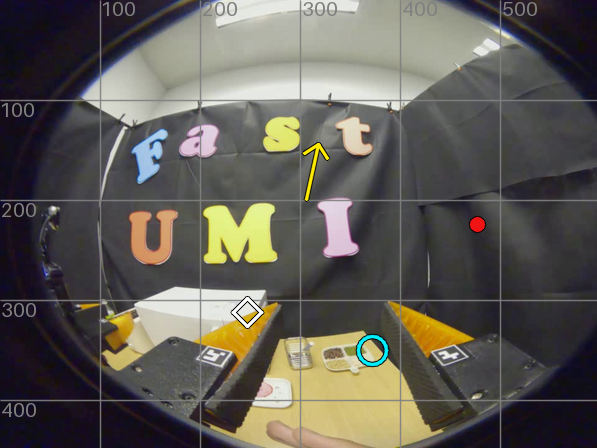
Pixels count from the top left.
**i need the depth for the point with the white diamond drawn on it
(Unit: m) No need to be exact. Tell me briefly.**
About 0.52 m.

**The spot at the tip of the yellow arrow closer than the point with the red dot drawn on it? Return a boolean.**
False

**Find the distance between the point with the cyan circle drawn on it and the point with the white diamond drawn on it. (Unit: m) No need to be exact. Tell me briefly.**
0.48 m or so.

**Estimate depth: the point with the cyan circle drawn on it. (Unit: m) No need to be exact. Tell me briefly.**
It's roughly 0.56 m from the lens.

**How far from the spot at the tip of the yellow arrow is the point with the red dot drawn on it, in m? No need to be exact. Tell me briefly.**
Approximately 0.88 m.

